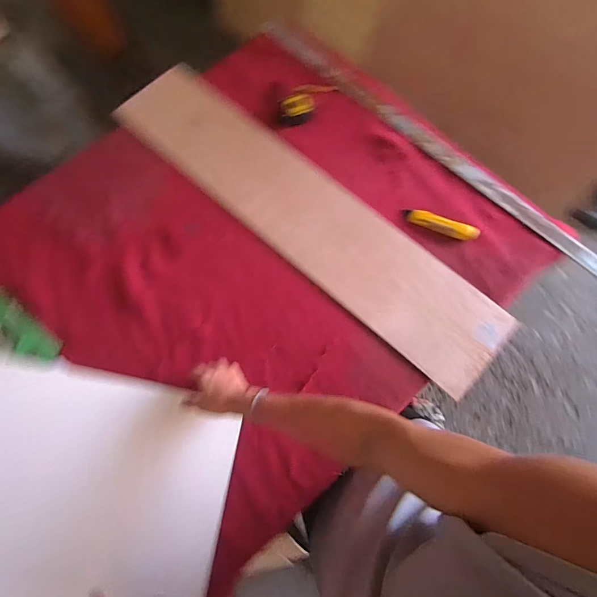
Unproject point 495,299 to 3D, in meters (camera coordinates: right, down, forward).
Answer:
(0.400, 0.003, 0.704)

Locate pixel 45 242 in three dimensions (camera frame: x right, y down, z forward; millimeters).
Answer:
(-569, -127, 778)

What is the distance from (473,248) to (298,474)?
0.57 metres

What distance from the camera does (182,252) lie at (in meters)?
0.74

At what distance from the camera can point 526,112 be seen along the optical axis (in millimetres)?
1637

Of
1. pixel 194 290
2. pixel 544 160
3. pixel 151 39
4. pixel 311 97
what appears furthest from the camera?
pixel 151 39

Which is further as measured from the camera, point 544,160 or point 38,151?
point 544,160

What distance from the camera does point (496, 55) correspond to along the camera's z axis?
1550 mm

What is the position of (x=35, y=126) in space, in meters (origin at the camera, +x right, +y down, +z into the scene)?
(-1.055, -0.688, 1.391)

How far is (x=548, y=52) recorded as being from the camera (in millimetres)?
1448

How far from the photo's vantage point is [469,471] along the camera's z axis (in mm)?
265

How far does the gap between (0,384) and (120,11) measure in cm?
206.3

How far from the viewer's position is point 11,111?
131.2 centimetres

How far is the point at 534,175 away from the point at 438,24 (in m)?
0.86

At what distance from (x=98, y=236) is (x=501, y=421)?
1.50 m

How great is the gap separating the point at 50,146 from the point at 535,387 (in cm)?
223.0

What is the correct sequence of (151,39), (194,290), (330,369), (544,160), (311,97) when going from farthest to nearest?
1. (151,39)
2. (544,160)
3. (311,97)
4. (194,290)
5. (330,369)

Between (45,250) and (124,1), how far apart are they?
1.80 m

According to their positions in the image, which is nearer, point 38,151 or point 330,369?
point 330,369

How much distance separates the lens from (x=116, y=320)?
2.308ft

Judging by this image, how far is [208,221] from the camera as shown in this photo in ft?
2.47

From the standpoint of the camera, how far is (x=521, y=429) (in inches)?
52.91

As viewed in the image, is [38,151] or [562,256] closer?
[562,256]
